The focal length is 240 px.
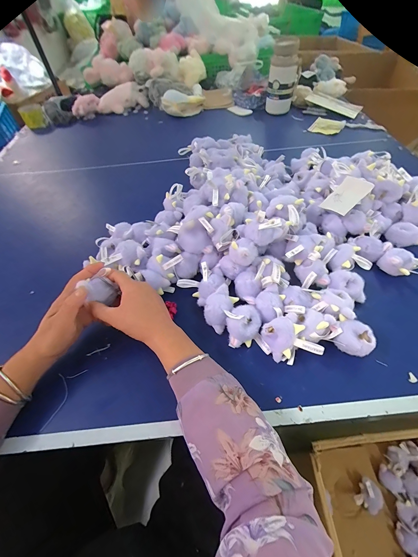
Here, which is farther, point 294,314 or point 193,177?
point 193,177

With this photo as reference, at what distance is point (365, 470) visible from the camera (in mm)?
690

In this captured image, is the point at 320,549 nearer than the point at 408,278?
Yes

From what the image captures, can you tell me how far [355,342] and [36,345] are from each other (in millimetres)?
456

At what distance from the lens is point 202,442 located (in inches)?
11.08

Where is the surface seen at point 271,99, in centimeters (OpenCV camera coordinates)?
(23.8, -67.6, 90.7)

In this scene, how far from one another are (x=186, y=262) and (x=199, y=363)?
20.3 cm

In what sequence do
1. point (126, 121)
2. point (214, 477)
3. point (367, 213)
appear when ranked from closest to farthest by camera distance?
point (214, 477)
point (367, 213)
point (126, 121)

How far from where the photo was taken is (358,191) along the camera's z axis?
476mm

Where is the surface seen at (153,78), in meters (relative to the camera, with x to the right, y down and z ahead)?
(-0.237, -0.845, 1.014)

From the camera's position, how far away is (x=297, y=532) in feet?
0.700

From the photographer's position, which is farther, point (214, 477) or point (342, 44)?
point (342, 44)

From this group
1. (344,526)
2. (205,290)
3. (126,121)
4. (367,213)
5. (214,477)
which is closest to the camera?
(214,477)

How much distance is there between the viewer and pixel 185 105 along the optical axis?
97.4cm

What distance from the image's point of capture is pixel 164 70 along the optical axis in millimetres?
1074

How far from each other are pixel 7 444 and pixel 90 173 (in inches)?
26.73

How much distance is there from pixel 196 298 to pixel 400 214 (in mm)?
475

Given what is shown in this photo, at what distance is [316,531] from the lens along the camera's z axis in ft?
0.725

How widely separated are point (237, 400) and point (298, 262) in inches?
11.02

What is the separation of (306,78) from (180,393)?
1.277m

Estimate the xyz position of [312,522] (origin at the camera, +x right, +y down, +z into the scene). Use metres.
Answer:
(0.097, 0.229, 0.225)

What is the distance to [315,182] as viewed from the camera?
1.893ft

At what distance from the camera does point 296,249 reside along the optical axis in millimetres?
445
